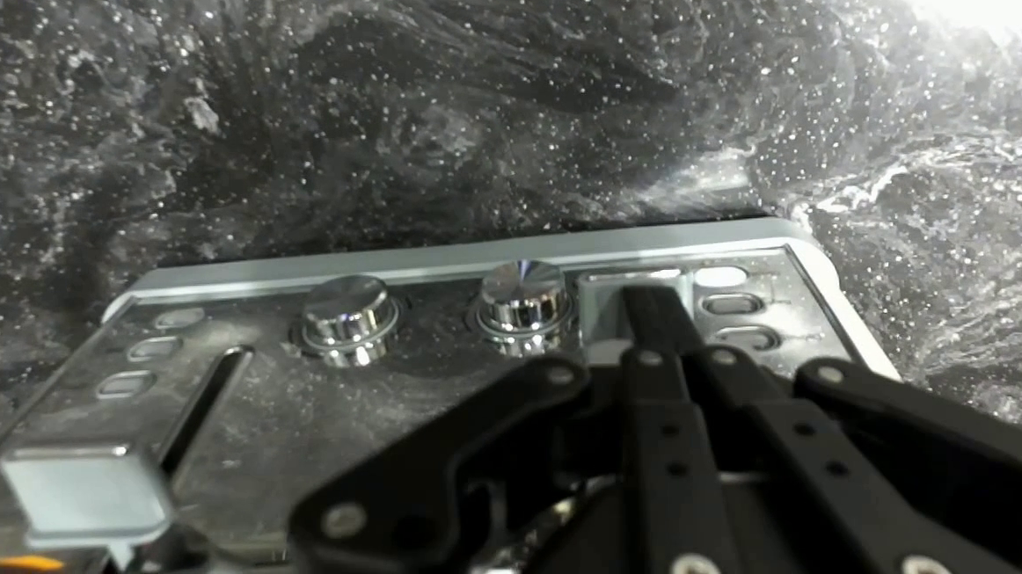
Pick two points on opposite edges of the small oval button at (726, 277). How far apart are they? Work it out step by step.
True size ≈ 1.7 cm
Edge pixels: (695, 277), (747, 277)
Apparent size = 747 − 695 = 52 px
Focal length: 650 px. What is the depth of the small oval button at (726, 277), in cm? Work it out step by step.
Depth = focal length × true size ÷ apparent size = 650 × 1.7 ÷ 52 = 21.2 cm
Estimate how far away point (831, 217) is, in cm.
24.8
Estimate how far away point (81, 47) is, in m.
0.22
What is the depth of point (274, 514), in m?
0.15
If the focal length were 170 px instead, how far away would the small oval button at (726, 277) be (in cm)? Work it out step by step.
Depth = focal length × true size ÷ apparent size = 170 × 1.7 ÷ 52 = 5.6 cm
